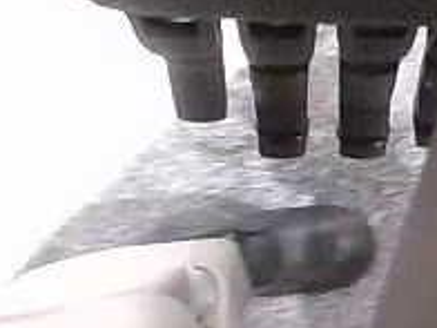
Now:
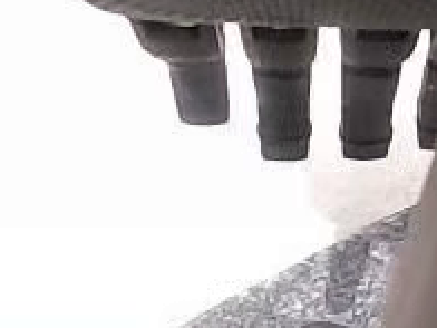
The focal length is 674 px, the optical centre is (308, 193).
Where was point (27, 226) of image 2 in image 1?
out of view
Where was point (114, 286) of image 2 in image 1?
out of view
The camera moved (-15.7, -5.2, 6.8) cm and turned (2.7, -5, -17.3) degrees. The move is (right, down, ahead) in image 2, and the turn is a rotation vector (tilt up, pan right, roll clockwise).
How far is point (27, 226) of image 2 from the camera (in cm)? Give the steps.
In image 1: out of view, so can't triangulate
Depth ≈ 51.3 cm
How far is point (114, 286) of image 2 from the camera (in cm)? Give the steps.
In image 1: out of view, so can't triangulate
Depth ≈ 50.3 cm
